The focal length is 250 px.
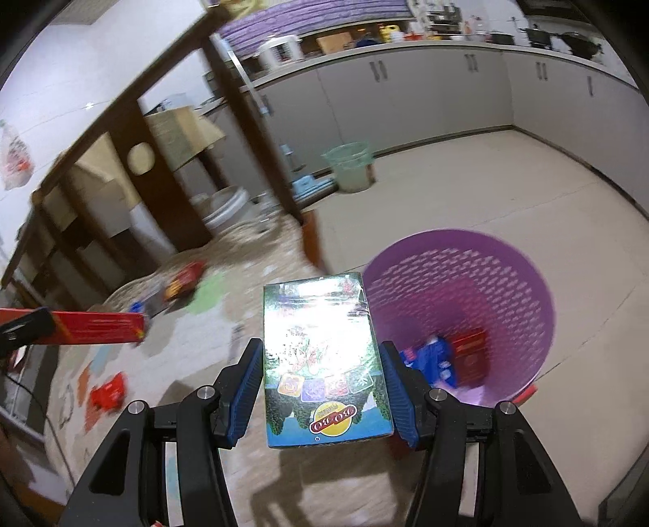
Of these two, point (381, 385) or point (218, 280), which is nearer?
point (381, 385)

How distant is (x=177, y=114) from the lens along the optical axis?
0.697 meters

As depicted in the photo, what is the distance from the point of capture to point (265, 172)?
31.3 cm

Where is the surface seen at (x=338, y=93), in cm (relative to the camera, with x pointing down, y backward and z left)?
(-110.5, -117.5, -11.3)

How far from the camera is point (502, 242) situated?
0.226 m

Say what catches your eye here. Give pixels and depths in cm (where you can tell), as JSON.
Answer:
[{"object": "purple basket", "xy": [506, 276], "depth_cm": 23.8}, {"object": "red wrapper", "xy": [108, 391]}, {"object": "blue packet", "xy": [434, 360], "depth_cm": 34.8}, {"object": "green printed box", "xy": [320, 357], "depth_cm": 10.8}, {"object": "red packet", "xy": [470, 357], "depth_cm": 31.7}, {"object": "red box", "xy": [93, 326]}]

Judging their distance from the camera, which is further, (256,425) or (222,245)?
(222,245)

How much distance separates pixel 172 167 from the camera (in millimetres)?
302

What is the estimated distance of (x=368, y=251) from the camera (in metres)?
0.934

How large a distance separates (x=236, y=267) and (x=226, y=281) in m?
0.029

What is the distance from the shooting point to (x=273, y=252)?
0.330 meters

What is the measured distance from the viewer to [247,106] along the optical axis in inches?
9.61

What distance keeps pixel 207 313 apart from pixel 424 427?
0.979 feet

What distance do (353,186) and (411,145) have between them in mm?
672

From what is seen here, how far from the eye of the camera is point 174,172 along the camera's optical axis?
305mm

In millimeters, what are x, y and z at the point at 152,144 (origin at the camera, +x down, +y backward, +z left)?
(-204, -270, 252)

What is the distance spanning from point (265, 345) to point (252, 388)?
0.086 ft
